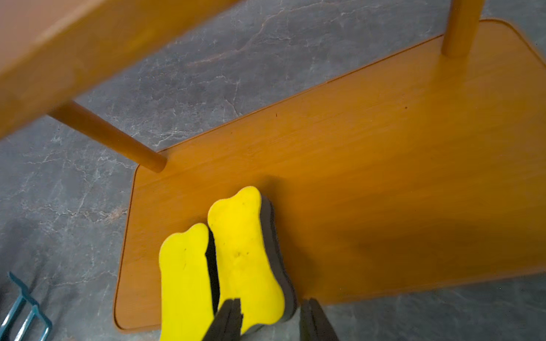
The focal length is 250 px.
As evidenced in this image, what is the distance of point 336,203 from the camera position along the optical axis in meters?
0.149

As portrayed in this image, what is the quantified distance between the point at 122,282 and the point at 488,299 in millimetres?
226

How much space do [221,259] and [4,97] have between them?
4.30 inches

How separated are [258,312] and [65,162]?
32.3cm

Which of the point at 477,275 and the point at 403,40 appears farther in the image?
the point at 403,40

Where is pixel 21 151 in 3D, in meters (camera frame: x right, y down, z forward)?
(-0.384, -0.027, 0.369)

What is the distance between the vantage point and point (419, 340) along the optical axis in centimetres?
11.7

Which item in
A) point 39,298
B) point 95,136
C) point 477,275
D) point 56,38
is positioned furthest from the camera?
point 39,298

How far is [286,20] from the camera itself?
24.6 cm

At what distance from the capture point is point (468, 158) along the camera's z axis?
13.3 cm

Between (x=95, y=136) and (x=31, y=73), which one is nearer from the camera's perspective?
(x=31, y=73)

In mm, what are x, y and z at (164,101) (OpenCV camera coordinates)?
(-120, -71, 273)

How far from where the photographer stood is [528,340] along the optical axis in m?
0.104

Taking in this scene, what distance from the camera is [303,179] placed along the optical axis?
0.539 ft

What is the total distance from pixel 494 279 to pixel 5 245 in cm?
45.1

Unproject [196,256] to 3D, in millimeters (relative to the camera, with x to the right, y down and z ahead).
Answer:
(-46, 48, 146)

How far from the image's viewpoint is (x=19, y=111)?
0.091 meters

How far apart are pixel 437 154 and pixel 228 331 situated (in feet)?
0.437

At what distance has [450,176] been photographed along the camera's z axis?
0.435 ft

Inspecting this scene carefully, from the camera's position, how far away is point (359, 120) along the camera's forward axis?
0.166 metres

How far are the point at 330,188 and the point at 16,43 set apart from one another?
0.147m

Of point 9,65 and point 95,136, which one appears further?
point 95,136

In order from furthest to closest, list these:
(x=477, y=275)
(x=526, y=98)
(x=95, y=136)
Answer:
(x=95, y=136)
(x=526, y=98)
(x=477, y=275)
